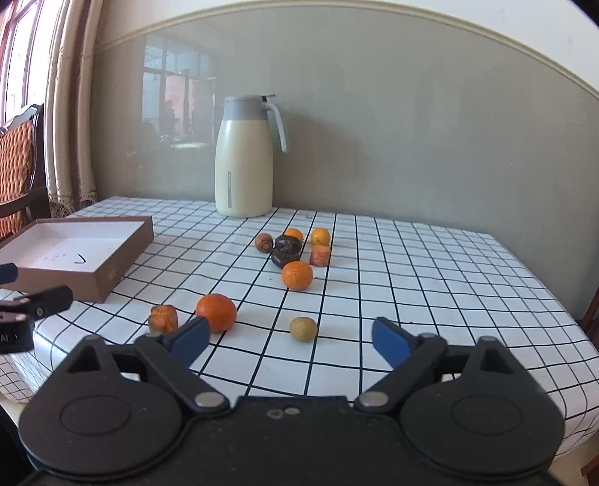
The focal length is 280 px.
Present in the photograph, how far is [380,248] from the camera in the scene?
502 millimetres

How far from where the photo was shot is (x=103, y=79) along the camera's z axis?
0.64 m

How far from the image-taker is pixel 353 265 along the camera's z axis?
43.9 cm

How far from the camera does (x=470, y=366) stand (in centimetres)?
6.5

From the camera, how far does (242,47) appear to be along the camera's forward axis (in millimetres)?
566

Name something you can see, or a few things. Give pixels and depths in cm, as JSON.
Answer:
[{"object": "checked tablecloth", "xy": [411, 269], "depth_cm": 43.0}, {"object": "brown box", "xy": [75, 250], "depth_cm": 41.3}]

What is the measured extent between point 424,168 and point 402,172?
60mm

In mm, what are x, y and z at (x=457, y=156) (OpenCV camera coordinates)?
(410, -242, 580)

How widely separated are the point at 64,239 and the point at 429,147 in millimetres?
870

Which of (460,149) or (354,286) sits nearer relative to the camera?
(354,286)

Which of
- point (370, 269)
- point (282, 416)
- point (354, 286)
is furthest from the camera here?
point (370, 269)

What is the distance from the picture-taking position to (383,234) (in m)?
0.57

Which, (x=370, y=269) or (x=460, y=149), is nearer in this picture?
(x=370, y=269)

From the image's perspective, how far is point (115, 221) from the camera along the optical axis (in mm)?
462

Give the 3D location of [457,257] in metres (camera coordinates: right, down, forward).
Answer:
(0.321, 0.007, 0.481)

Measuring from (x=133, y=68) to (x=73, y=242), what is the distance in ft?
1.92

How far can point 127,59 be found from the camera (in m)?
0.61

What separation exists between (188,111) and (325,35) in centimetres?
41.8
